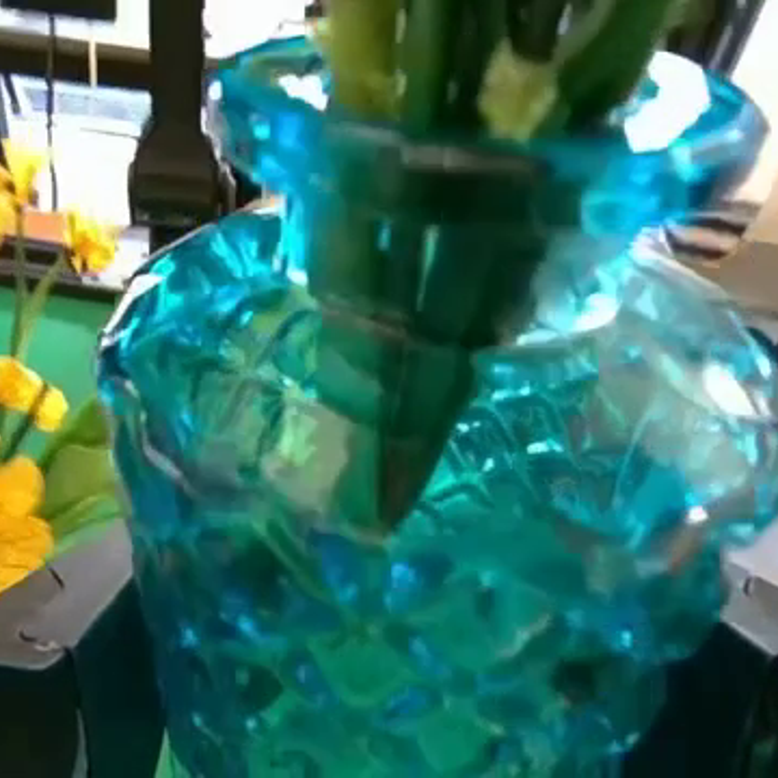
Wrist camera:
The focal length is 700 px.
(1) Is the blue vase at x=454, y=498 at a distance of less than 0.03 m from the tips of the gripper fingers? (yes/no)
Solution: No.
